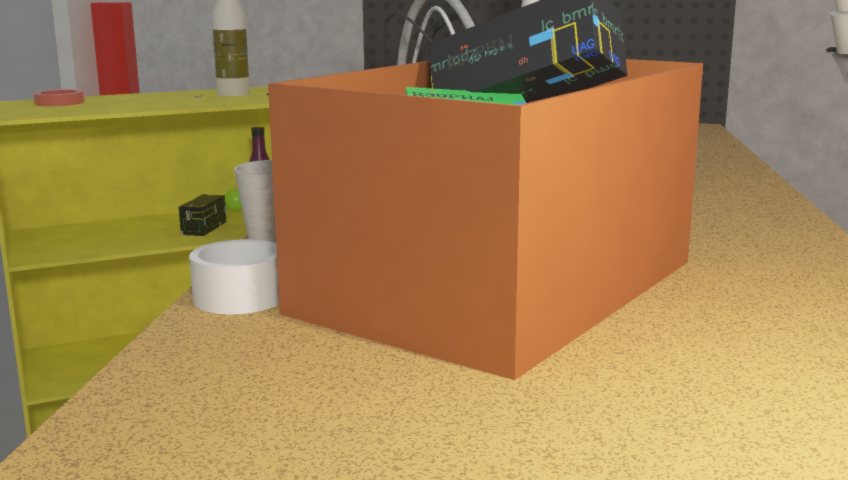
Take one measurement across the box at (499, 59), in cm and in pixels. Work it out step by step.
Real size ≈ 19.9 cm
Opposite edges: (431, 75), (622, 31)
Size in pixels = √((622 - 431)² + (75 - 31)²) = 196 px
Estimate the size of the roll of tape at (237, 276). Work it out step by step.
Real size ≈ 8.3 cm
Opposite edges: (191, 279), (277, 274)
Size in pixels = √((277 - 191)² + (279 - 274)²) = 86 px
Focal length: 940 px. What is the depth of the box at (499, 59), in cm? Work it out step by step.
Depth = focal length × real size / size in pixels = 940 × 19.9 / 196 = 95.4 cm
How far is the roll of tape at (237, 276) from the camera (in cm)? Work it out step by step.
Depth = focal length × real size / size in pixels = 940 × 8.3 / 86 = 90.7 cm
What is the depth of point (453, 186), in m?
0.745
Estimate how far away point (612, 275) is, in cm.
88.2
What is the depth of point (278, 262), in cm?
88.5
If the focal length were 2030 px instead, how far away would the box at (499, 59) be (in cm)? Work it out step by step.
Depth = focal length × real size / size in pixels = 2030 × 19.9 / 196 = 206.1 cm
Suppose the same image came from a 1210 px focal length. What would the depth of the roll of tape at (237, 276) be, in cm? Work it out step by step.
Depth = focal length × real size / size in pixels = 1210 × 8.3 / 86 = 116.8 cm
